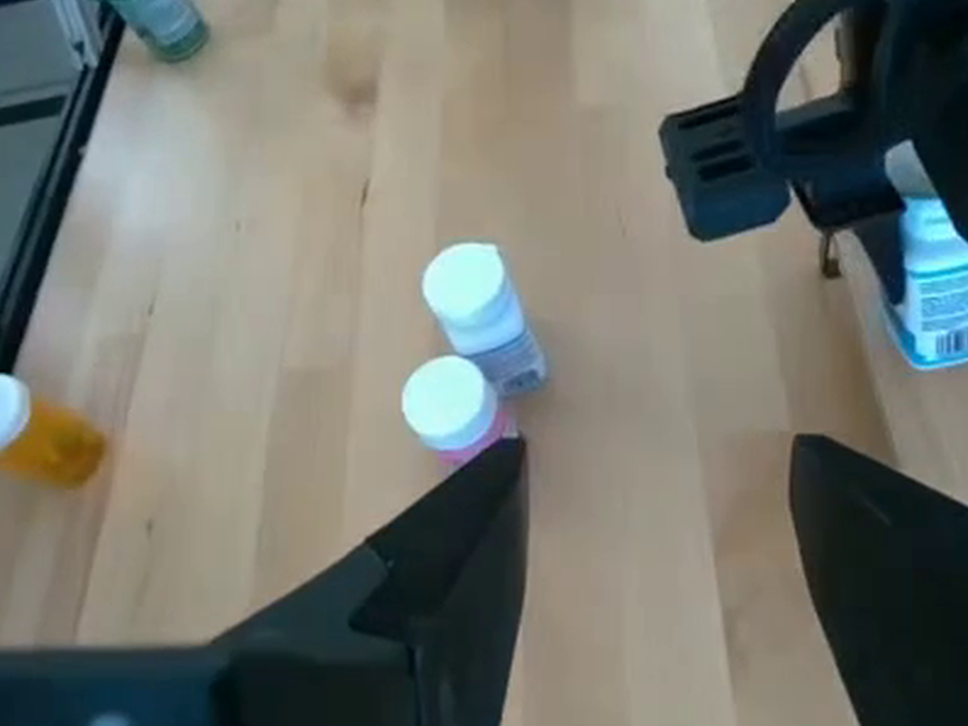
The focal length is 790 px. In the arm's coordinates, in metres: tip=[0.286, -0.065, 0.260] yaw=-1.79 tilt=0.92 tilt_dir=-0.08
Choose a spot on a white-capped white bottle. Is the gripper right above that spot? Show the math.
White-capped white bottle: at (466, 286)
Spot straight below the gripper: (733, 706)
Error right in the picture: about -0.103 m
Error up in the picture: about 0.168 m
Picture right, in the arm's axes = (cos(yaw), sin(yaw)) = (cos(-1.79), sin(-1.79)) = (-0.217, -0.976)
Picture up, in the arm's axes = (-sin(yaw), cos(yaw)) = (0.976, -0.217)
Move = error right * picture right + error up * picture up = -0.103 * (-0.217, -0.976) + 0.168 * (0.976, -0.217) = (0.186, 0.064) m
Goal = tip + move = (0.286, -0.065) + (0.186, 0.064) = (0.472, -0.001) m
Length of the move = sqrt(0.186^2 + 0.064^2) = 0.197 m
Lined up (within 0.02 m)? 0.197 >= 0.02, so no
